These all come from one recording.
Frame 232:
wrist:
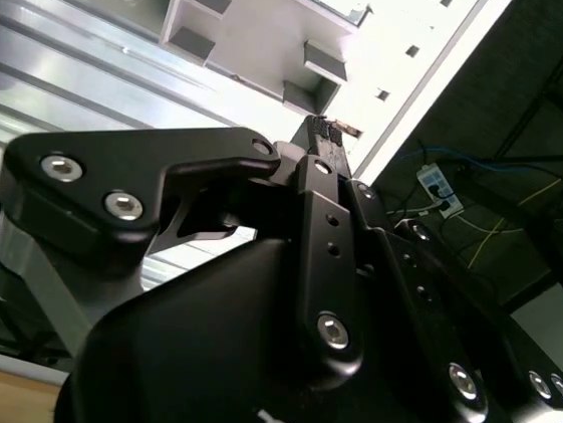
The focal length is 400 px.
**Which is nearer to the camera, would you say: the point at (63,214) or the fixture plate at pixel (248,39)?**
The point at (63,214), I think.

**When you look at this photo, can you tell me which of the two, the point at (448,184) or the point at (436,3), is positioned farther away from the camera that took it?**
The more distant is the point at (448,184).

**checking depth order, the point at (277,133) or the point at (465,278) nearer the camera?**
Going with the point at (465,278).

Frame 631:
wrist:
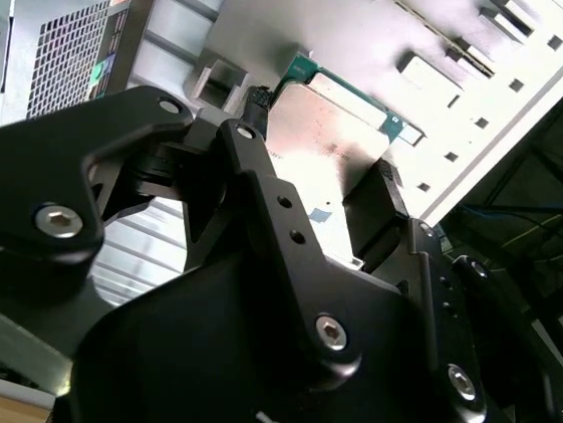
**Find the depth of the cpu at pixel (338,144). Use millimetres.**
Approximately 145 mm.

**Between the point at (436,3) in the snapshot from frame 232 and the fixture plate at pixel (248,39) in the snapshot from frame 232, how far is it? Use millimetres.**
They're about 138 mm apart.

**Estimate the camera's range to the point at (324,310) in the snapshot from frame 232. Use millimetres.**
Approximately 74 mm.

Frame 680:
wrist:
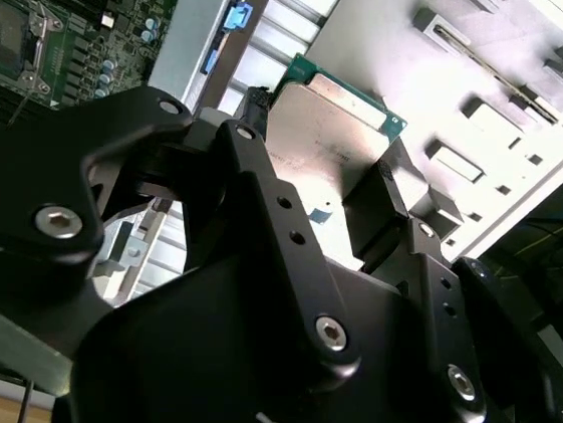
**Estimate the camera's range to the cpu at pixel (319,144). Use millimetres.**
Around 145 mm.

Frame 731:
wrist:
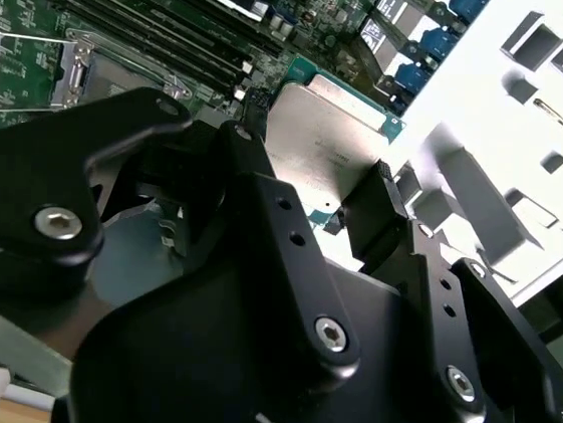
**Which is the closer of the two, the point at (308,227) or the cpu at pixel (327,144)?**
The point at (308,227) is the nearer one.

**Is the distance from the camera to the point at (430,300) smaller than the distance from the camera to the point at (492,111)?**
Yes

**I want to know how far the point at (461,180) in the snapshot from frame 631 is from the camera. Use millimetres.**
About 396 mm.

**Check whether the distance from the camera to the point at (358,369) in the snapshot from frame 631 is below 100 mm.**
Yes

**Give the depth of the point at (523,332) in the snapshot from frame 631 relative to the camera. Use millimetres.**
Estimated at 106 mm.

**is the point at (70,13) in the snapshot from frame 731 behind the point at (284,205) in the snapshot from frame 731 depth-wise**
Yes

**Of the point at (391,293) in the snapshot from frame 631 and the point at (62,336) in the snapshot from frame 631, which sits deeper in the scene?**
Probably the point at (391,293) in the snapshot from frame 631.

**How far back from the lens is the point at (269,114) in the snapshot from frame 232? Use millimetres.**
342 mm.

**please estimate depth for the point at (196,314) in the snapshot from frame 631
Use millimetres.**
Approximately 68 mm.

